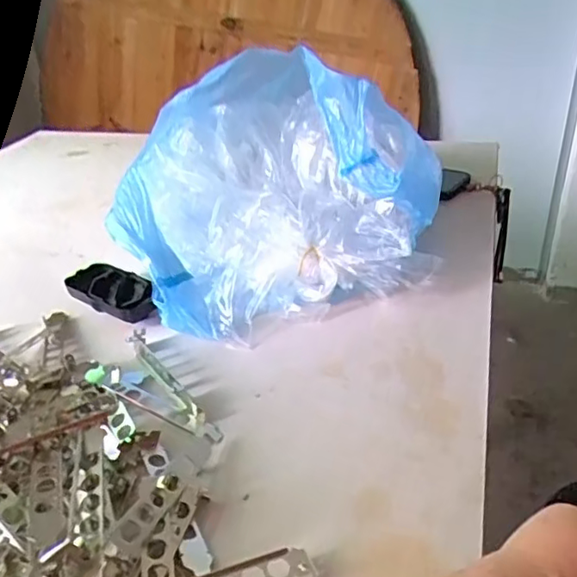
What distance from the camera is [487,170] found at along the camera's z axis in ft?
3.02

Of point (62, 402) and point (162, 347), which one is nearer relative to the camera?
point (62, 402)

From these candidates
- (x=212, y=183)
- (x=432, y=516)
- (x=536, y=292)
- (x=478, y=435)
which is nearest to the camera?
(x=432, y=516)

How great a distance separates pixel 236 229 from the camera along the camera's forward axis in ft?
1.80

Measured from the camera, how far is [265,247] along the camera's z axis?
54.0 centimetres

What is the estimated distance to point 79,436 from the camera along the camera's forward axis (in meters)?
0.39

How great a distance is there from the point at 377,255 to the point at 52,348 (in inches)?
12.34

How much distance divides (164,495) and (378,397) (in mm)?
182

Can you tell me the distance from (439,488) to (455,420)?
0.06 m

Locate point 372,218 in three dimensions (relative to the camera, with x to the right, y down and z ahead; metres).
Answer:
(0.078, -0.066, 0.531)

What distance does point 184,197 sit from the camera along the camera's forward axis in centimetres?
58.6

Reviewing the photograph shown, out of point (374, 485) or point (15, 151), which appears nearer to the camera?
point (374, 485)

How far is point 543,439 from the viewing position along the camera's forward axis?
1303 millimetres

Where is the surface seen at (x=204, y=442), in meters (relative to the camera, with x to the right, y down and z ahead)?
(-0.061, 0.111, 0.411)

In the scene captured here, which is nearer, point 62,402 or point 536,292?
point 62,402

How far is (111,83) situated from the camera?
5.252ft

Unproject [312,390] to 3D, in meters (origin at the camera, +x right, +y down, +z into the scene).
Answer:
(0.019, 0.083, 0.463)

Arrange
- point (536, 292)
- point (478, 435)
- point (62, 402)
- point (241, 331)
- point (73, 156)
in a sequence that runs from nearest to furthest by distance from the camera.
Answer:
point (478, 435), point (62, 402), point (241, 331), point (73, 156), point (536, 292)

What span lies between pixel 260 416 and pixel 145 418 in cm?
8.9

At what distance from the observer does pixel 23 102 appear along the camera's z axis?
65.45 inches

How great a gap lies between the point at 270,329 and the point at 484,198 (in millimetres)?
381

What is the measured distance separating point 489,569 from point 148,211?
0.41 metres

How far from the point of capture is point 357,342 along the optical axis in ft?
1.66
